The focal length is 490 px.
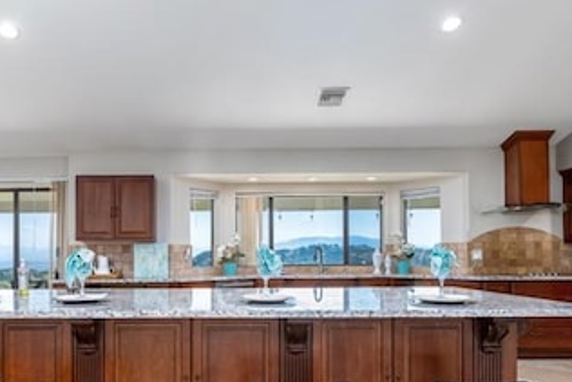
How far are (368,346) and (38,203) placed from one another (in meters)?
4.84

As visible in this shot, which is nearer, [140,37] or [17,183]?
[140,37]

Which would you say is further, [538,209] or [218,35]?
[538,209]

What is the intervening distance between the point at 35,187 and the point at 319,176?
11.4 feet

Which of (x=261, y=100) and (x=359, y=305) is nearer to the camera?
(x=359, y=305)

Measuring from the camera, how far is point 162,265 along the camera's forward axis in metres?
5.71

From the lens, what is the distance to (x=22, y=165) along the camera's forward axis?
5680 millimetres

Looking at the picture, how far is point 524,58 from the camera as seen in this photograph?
474 centimetres

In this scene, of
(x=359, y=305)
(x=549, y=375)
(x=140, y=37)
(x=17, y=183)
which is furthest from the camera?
(x=17, y=183)

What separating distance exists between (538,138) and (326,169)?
2.27 metres

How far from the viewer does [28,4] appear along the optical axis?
3.53 metres

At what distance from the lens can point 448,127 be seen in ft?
19.0

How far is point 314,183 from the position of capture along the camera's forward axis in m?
6.93

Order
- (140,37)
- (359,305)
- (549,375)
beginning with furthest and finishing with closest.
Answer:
(549,375) > (140,37) > (359,305)

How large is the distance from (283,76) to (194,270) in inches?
108

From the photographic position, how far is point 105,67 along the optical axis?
14.1 feet

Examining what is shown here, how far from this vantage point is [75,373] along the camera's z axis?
86.0 inches

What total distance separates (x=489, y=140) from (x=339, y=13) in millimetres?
3009

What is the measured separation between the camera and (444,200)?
259 inches

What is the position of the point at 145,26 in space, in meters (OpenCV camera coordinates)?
(-1.10, -1.24, 3.89)

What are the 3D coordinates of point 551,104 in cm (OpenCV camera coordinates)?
(253, -79, 551)

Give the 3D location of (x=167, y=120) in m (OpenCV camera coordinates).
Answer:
(-1.26, -0.71, 5.18)

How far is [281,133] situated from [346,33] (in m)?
1.66
